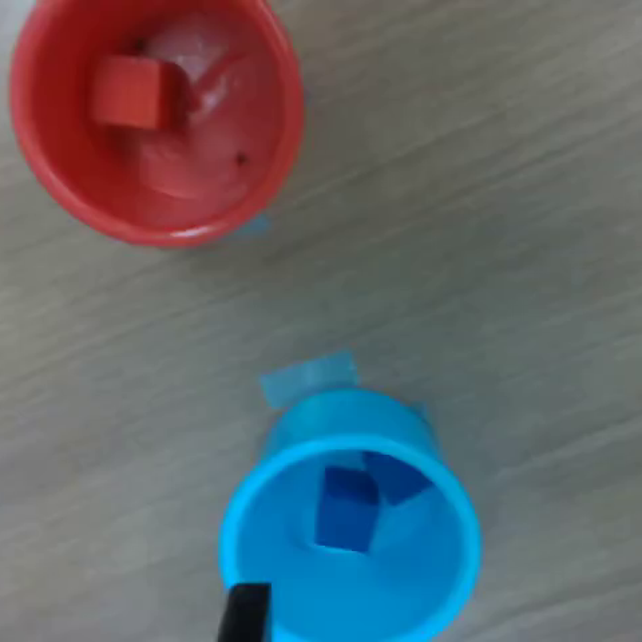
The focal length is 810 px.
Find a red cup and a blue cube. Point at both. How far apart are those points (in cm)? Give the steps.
Red cup: pixel (179, 186), depth ~ 34.1 cm
Blue cube: pixel (349, 504), depth ~ 35.4 cm
Offset in the image plane ~ 15.3 cm
Depth offset = 35.4 - 34.1 = 1.3 cm
Total distance = sqrt(offset in the image plane**2 + depth offset**2) = sqrt(15.3**2 + 1.3**2) = 15.4 cm
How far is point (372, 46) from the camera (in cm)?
33.3
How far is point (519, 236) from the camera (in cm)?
35.4
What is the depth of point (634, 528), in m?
0.39
